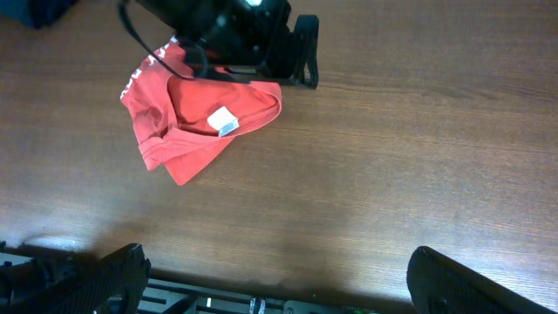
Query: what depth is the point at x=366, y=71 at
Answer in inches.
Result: 17.8
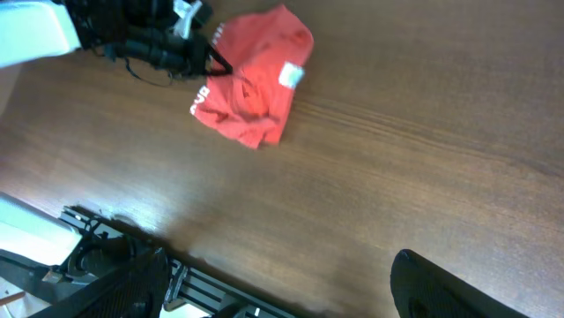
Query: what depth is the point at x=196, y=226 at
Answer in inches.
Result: 21.5
